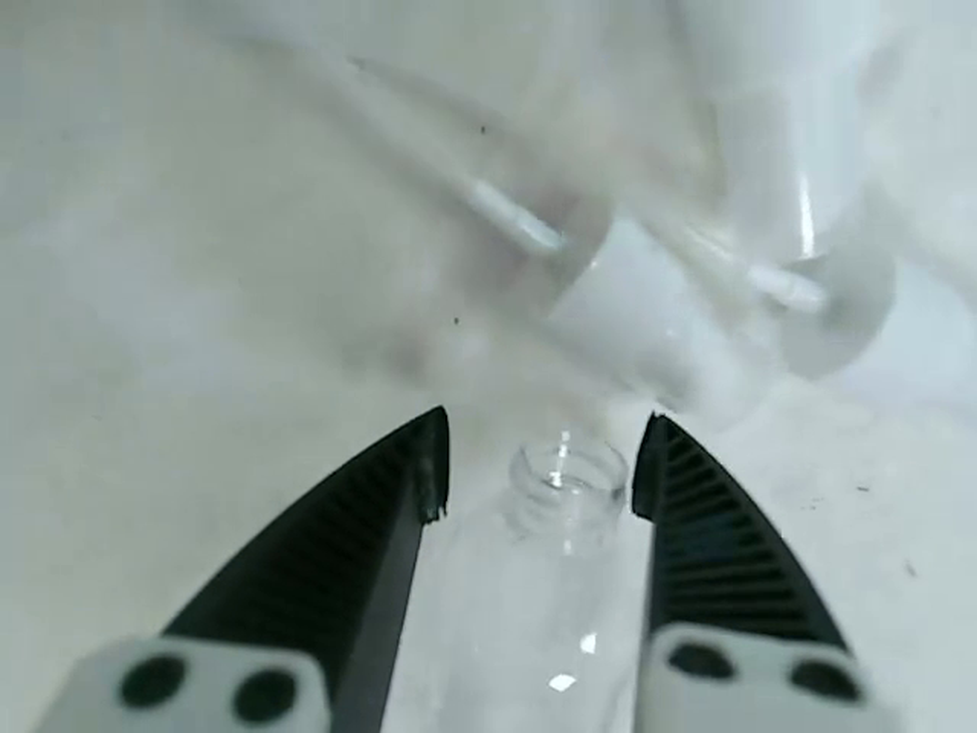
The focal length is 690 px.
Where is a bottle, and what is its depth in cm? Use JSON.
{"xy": [568, 657], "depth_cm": 17.2}
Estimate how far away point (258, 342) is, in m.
0.133
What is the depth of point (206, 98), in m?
0.114
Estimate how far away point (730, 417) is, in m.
0.142
